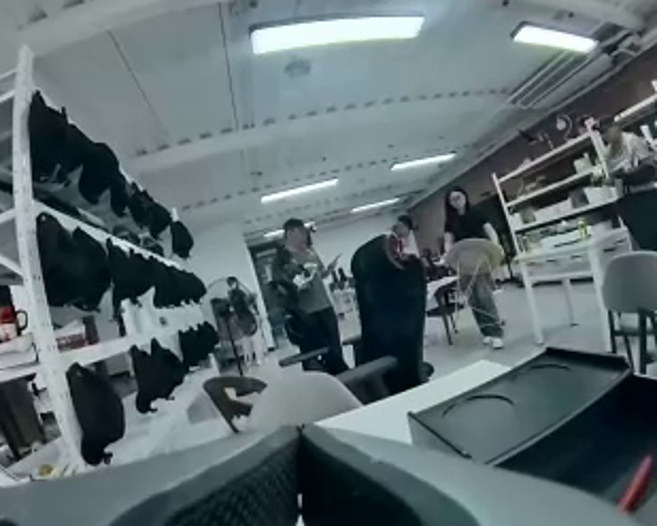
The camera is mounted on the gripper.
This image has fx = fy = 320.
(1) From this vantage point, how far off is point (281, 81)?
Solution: 102.7 in
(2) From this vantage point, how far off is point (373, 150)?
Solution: 181.1 in
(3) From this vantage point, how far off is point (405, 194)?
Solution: 191.0 in
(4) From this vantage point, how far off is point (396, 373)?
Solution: 45.3 in
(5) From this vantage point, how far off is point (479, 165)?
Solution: 193.5 in
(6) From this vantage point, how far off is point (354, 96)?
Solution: 126.4 in
